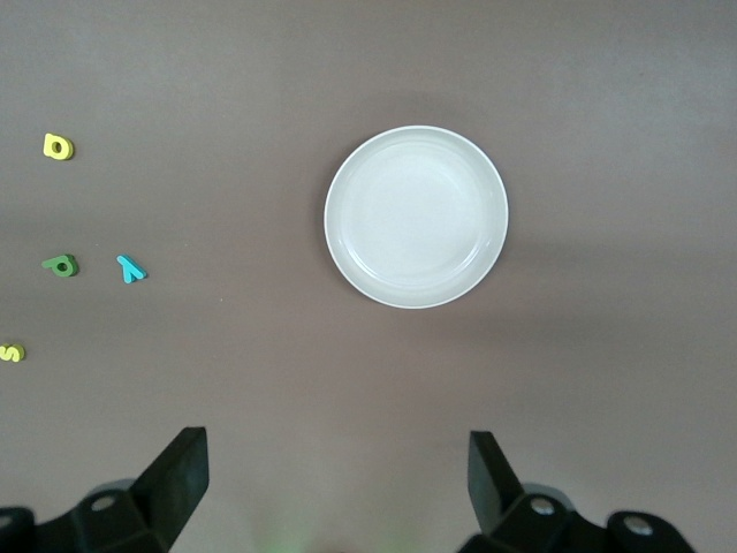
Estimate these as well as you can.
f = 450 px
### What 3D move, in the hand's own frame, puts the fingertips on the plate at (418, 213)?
Right 0.066 meters, then up 0.092 meters, then forward 0.343 meters.

